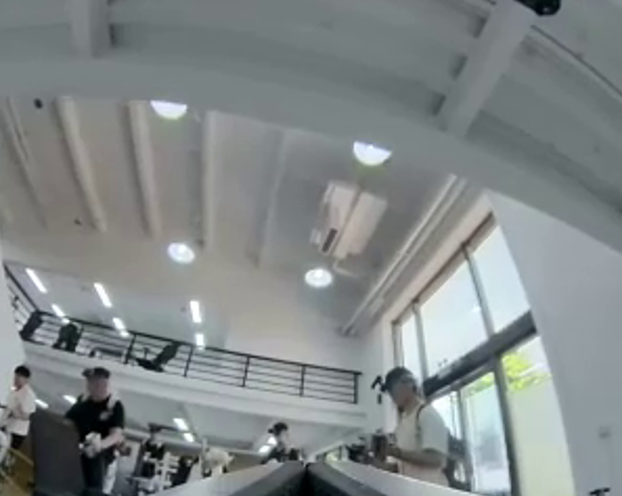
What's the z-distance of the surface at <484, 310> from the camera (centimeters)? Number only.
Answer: 375.1
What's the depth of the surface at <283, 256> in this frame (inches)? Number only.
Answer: 258.2
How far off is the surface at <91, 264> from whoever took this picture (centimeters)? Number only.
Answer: 590.9
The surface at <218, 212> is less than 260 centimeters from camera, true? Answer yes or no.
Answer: no
